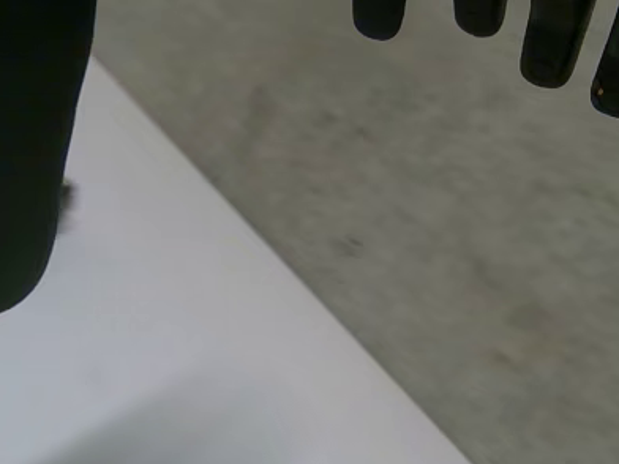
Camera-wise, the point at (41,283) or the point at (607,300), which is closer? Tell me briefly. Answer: I'd say the point at (41,283).
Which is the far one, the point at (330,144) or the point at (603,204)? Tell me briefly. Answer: The farther one is the point at (330,144).
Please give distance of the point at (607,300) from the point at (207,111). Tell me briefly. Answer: Somewhere around 48.0 cm.
